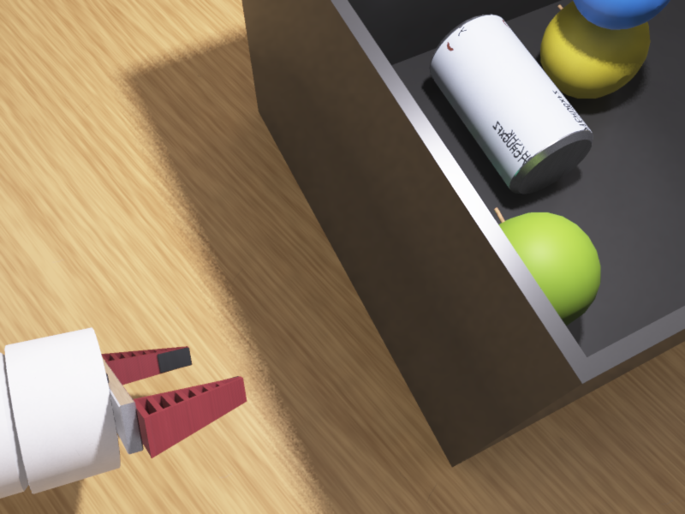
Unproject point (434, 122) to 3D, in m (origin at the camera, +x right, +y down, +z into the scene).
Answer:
(0.072, -0.105, 0.500)

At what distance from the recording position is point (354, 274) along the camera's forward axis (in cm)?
42.5

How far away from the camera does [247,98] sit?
1.672 feet

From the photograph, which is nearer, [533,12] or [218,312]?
[218,312]

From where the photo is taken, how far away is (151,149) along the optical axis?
19.17 inches

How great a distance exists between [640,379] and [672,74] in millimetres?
264

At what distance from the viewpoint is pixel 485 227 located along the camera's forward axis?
0.217m

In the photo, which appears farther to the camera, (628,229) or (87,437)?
(628,229)

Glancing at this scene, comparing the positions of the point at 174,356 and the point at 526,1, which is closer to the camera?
the point at 174,356

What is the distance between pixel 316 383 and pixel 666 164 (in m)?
0.315

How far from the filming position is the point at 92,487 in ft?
1.264

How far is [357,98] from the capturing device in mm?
278

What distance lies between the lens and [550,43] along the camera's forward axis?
1.554 ft

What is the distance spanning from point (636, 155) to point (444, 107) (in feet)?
0.498

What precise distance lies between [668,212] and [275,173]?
29.3cm

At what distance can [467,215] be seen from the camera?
0.731 feet

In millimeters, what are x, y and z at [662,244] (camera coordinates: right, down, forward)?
(231, -9, 461)
